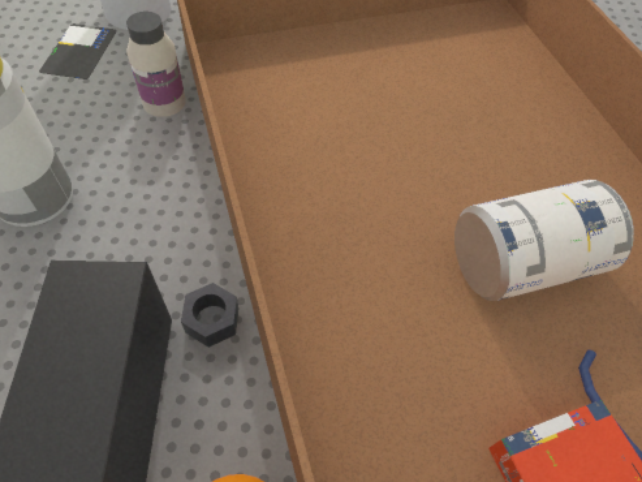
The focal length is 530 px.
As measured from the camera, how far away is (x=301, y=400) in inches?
14.64

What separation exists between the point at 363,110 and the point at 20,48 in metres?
0.380

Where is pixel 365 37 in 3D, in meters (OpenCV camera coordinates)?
(0.050, -0.232, 0.604)

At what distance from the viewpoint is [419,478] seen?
34.8 cm

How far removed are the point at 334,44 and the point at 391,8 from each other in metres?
0.092

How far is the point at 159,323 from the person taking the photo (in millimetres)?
365

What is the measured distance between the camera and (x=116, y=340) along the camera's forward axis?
0.301 m

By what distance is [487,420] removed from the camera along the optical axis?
0.372 m

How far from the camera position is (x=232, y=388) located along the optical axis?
1.236 ft

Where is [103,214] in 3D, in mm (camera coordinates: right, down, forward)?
(-189, -23, 454)

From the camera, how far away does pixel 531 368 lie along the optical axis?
39.5cm

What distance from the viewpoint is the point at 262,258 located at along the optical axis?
435 millimetres

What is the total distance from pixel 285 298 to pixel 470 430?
0.539ft
